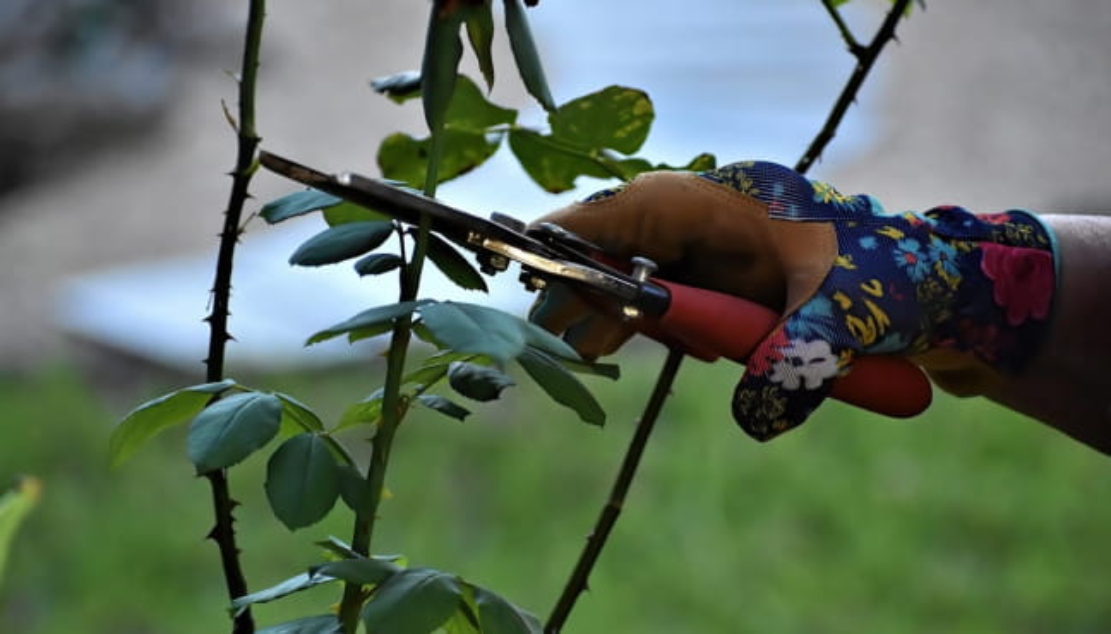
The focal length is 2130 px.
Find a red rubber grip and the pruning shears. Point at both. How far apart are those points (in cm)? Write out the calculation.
Red rubber grip: pixel (753, 321), depth ≈ 66.0 cm
Pruning shears: pixel (619, 285), depth ≈ 64.0 cm
Offset in the image plane ≈ 4.3 cm
Depth offset = 66.0 − 64.0 = 2.0 cm
Total distance = √(offset in the image plane² + depth offset²) = √(4.3² + 2.0²) = 4.7 cm
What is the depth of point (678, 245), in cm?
68.7
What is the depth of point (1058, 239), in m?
0.72
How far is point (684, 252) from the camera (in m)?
0.70
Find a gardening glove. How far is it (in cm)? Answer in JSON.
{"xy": [820, 281], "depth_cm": 65.7}
